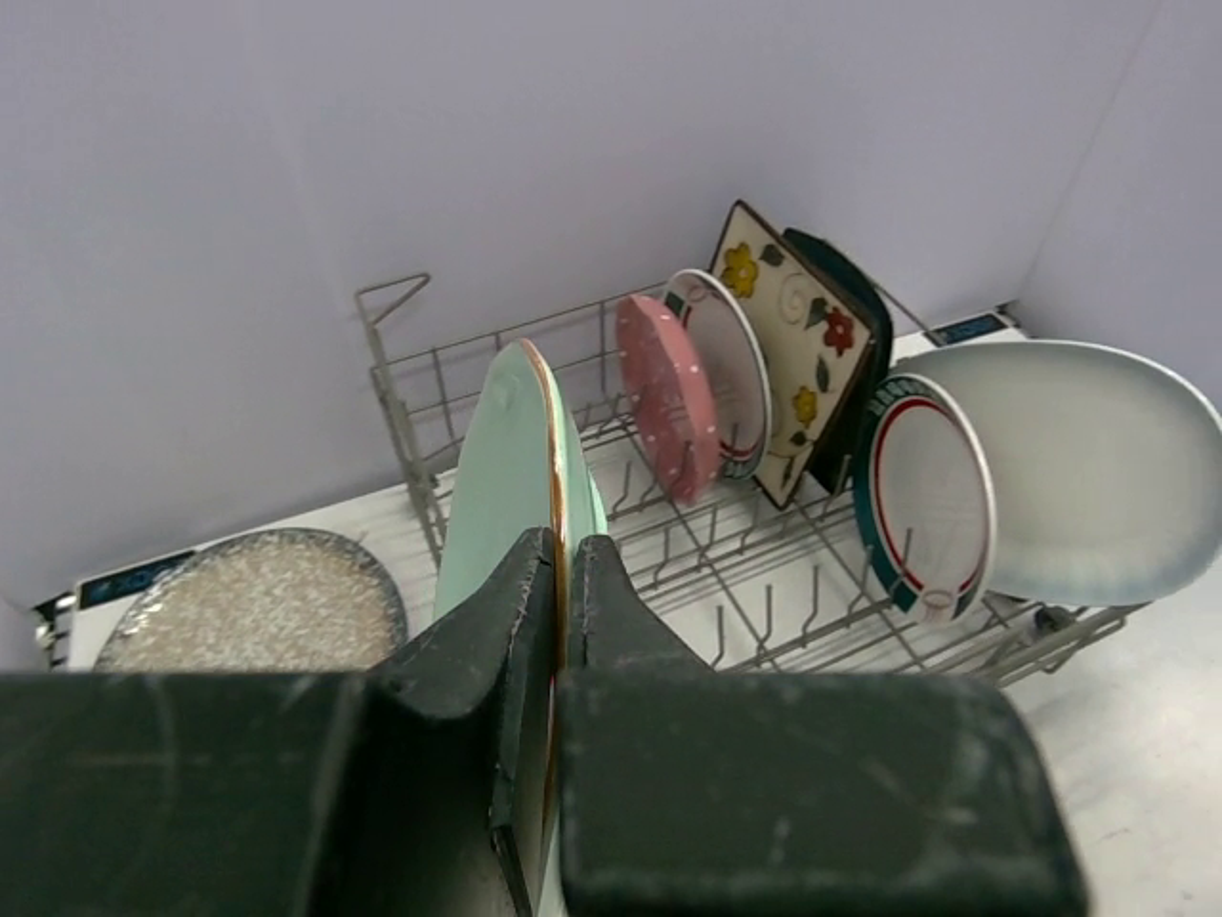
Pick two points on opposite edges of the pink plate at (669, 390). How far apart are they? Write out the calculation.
Actual span ≈ 17.1 cm
Opposite edges: (636, 295), (702, 491)
Span in pixels = √((702 − 636)² + (491 − 295)²) = 207 px
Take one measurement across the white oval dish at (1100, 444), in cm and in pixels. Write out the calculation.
Actual span ≈ 18.4 cm
Opposite edges: (1059, 342), (1059, 600)
Span in pixels = 600 − 342 = 258 px
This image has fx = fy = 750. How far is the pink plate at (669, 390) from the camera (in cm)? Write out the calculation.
Depth = focal length × actual span / span in pixels = 750 × 17.1 / 207 = 62.0 cm
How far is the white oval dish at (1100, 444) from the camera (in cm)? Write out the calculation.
Depth = focal length × actual span / span in pixels = 750 × 18.4 / 258 = 53.5 cm
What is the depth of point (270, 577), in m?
0.715
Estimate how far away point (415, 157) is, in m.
0.567
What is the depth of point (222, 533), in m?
0.763
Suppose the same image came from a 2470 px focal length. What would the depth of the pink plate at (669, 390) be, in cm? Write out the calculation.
Depth = focal length × actual span / span in pixels = 2470 × 17.1 / 207 = 204.0 cm
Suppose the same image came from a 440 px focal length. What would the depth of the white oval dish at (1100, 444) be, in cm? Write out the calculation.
Depth = focal length × actual span / span in pixels = 440 × 18.4 / 258 = 31.4 cm
